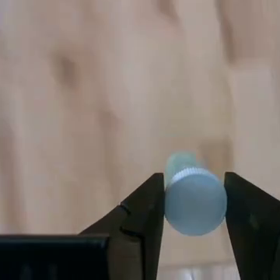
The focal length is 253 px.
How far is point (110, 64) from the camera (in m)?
0.228
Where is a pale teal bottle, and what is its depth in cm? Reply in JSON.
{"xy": [187, 194], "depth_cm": 9.5}
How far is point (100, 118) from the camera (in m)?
0.227
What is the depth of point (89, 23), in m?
0.228
